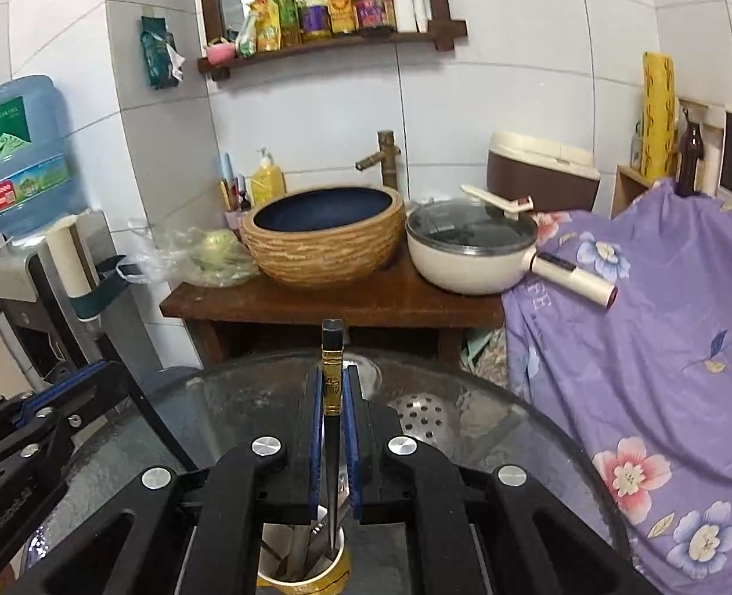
Prompt: What's the range from the camera to the spot at pixel (43, 309) in metres? Roughly is fine. Digits only.
Response: 0.56

Prompt: Less than 0.053 m from the camera: is that where the spot at pixel (232, 453) is?
Response: no

Prompt: What's the range from the camera to the spot at pixel (404, 309) in metres? Roughly is fine. Digits only.
Response: 0.70

